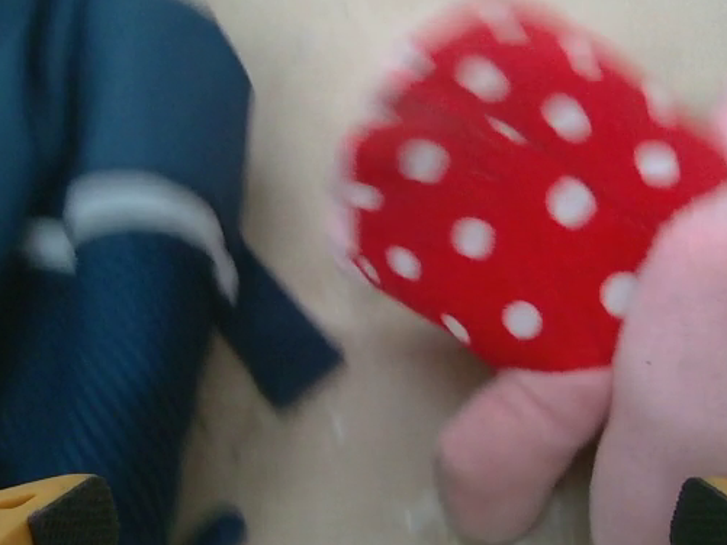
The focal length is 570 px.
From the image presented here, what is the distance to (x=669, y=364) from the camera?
0.313ft

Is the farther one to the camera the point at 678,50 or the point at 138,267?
the point at 678,50

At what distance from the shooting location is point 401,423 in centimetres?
15.8

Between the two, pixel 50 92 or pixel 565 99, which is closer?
pixel 565 99

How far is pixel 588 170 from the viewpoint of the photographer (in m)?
0.114

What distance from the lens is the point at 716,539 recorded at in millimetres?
78

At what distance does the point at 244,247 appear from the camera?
20.1cm

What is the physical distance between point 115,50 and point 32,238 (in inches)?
2.24

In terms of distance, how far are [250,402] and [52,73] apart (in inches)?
4.36

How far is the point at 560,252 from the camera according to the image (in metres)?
0.115

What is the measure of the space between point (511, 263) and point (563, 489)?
6.3cm

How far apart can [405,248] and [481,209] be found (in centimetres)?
2.0

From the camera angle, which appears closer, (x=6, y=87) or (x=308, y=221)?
(x=6, y=87)

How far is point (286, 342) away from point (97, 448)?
6.8 cm

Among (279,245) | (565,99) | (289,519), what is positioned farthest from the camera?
(279,245)

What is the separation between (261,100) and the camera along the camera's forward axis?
0.807ft

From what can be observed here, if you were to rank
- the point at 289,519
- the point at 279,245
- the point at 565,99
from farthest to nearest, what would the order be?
the point at 279,245, the point at 289,519, the point at 565,99

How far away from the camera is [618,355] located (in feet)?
0.348

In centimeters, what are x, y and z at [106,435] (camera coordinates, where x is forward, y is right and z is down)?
(12.1, -5.4, 3.4)

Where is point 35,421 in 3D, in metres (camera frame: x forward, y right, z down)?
(0.130, -0.074, 0.034)

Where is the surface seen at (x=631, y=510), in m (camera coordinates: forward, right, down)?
(0.100, 0.049, 0.044)

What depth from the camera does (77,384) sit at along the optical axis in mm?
126
